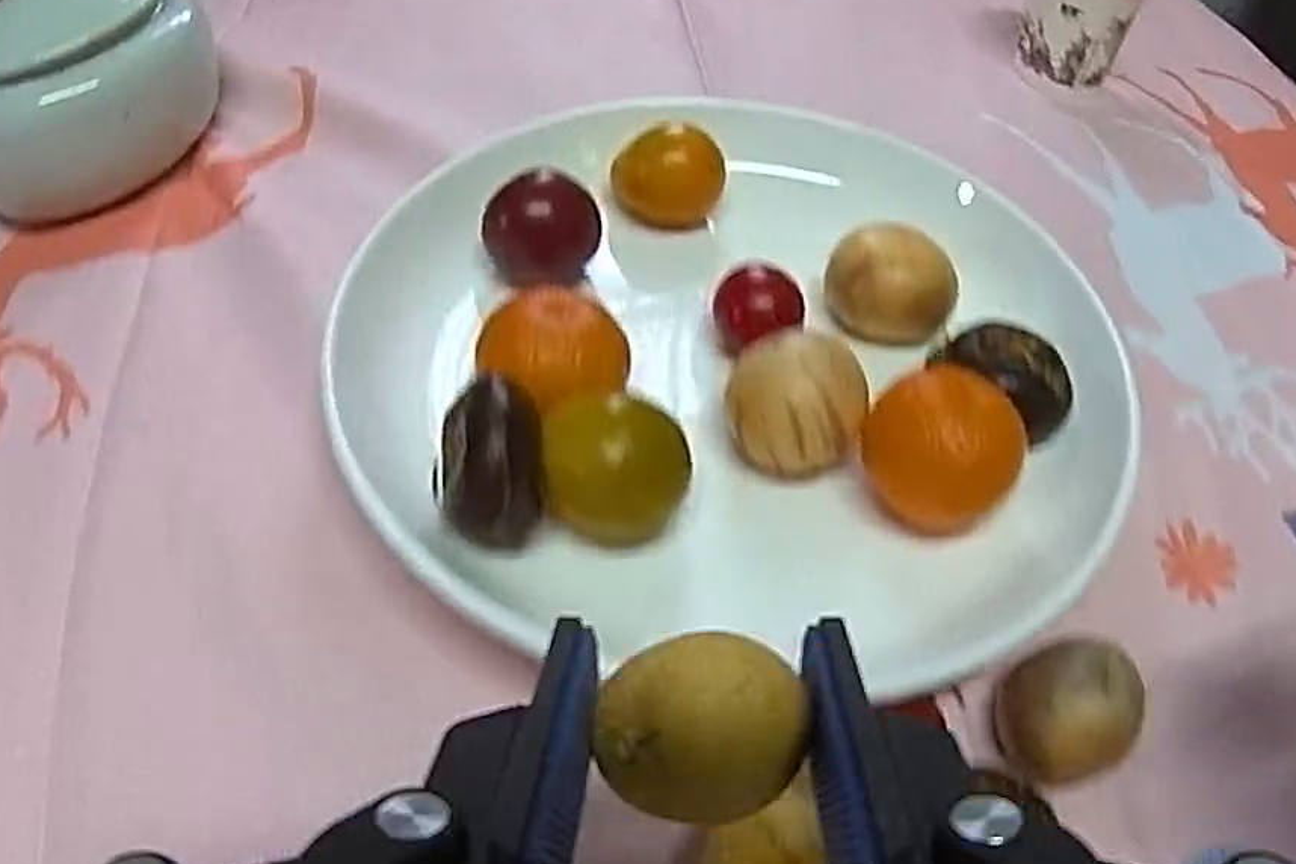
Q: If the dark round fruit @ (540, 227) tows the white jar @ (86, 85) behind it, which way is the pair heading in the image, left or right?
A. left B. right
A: B
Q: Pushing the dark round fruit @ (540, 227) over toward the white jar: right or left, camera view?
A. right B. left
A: B
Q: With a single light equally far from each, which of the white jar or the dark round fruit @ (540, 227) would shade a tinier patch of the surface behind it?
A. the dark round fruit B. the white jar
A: A
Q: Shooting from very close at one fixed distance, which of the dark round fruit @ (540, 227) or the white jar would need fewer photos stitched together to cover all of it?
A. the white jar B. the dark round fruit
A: B
